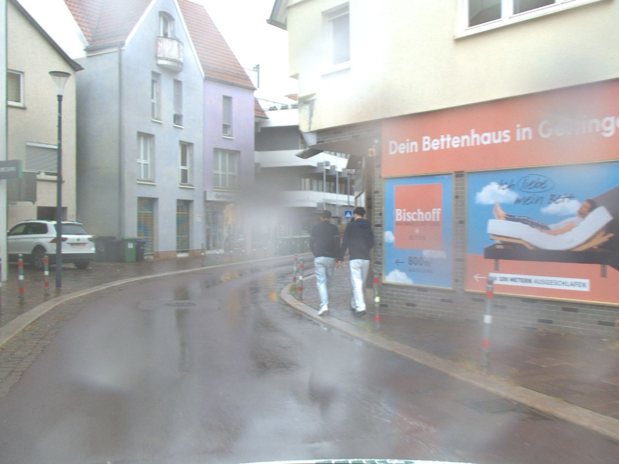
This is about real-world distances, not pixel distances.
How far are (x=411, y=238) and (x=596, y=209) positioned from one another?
3.35 m

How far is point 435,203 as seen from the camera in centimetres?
1041

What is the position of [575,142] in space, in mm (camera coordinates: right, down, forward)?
(3682, -1185, 8510)

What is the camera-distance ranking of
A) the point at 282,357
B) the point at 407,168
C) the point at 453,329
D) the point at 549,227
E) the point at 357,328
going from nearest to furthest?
the point at 282,357, the point at 549,227, the point at 357,328, the point at 453,329, the point at 407,168

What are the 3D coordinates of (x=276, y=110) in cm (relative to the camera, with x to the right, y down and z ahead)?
(-305, -1054, 5703)

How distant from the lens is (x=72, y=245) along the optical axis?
70.2 feet

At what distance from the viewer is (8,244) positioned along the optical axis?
16823mm

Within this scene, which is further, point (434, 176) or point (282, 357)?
point (434, 176)

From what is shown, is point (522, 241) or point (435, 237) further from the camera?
point (435, 237)

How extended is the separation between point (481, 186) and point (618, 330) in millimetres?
2856

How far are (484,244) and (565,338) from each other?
79.5 inches

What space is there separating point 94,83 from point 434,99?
2267 cm

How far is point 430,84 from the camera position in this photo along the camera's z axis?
10.3m

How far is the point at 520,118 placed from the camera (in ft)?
30.0

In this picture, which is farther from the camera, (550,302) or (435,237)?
(435,237)

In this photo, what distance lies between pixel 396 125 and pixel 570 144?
3274 mm

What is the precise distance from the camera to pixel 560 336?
28.3 ft

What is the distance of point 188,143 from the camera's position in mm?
32891

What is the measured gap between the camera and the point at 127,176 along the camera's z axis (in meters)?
28.0

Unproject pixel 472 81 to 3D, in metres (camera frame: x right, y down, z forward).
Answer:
(2.55, -2.24, 9.65)

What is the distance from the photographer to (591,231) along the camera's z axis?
840cm

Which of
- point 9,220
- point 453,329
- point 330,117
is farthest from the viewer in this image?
point 9,220

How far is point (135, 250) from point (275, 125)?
109 feet
